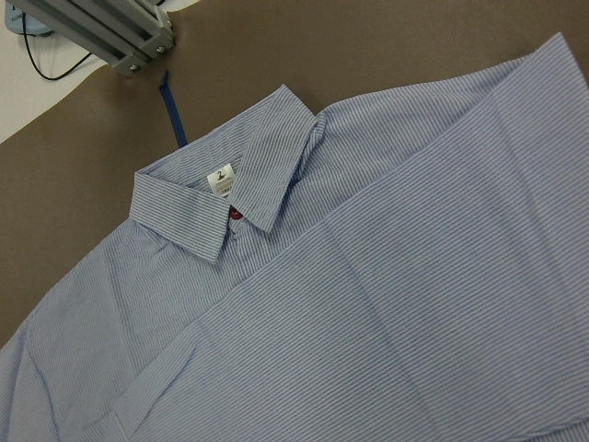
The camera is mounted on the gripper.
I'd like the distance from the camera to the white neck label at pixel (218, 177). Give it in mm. 375mm
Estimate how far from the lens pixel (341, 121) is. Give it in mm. 339mm
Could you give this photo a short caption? Striped blue shirt laid on a brown surface
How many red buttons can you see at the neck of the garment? There is one red button at the neck.
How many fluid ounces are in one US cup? One US cup holds 8 US fluid ounces.
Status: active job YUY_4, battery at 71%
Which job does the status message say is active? The active job is YUY_4.
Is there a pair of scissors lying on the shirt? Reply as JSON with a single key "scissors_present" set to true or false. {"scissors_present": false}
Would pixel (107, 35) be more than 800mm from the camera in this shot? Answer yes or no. no
